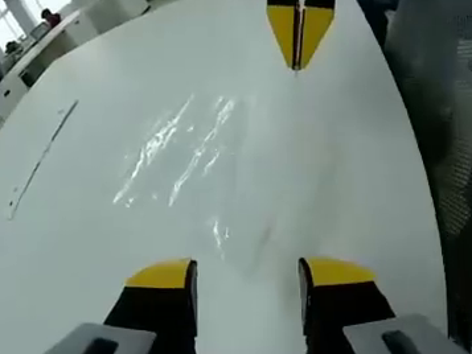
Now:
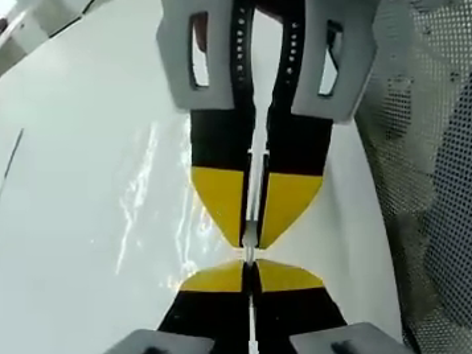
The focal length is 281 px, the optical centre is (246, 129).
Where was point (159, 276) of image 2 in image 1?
[202, 225]
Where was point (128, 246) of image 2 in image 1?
[174, 197]
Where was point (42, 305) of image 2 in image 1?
[64, 254]
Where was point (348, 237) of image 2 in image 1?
[393, 195]
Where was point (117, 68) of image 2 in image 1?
[180, 53]
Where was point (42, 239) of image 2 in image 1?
[80, 193]
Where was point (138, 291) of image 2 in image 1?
[176, 239]
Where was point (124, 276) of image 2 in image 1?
[164, 225]
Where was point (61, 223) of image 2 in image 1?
[104, 178]
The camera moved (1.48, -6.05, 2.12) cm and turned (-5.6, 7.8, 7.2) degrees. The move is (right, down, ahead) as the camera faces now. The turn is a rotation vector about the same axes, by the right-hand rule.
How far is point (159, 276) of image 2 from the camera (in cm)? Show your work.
Same point in image 1: (202, 225)
Lens distortion: too large to triangulate
Depth by eye ≈ 21.1 cm
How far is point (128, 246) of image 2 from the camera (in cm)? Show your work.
Same point in image 1: (174, 197)
Lens distortion: too large to triangulate
Depth by eye ≈ 23.7 cm
